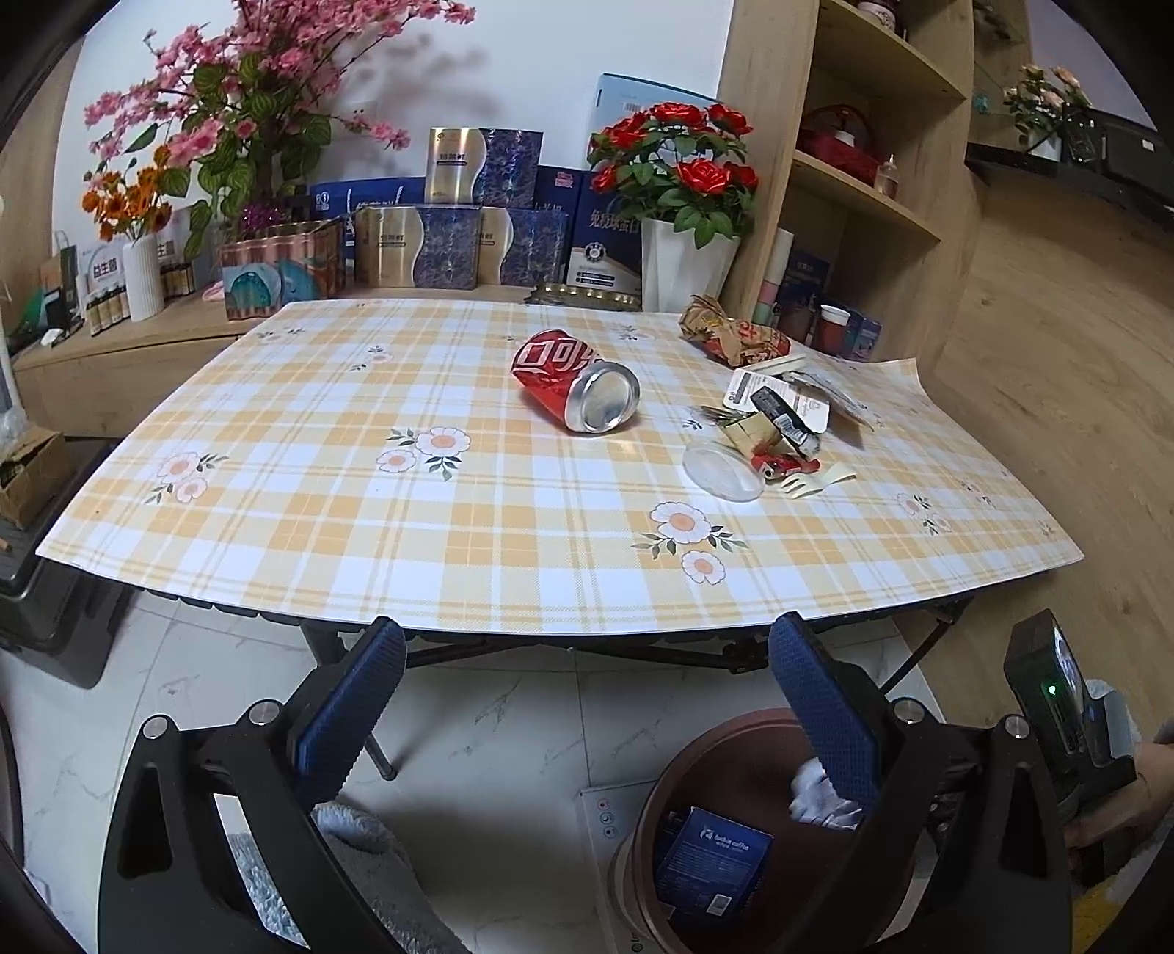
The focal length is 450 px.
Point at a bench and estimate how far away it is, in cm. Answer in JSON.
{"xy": [293, 455], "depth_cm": 26.7}
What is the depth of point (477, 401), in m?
0.36
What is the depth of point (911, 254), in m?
0.69
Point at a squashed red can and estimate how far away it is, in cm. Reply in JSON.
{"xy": [572, 377], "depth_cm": 32.0}
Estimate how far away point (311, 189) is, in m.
0.68
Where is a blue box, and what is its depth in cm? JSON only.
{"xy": [712, 858], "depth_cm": 33.1}
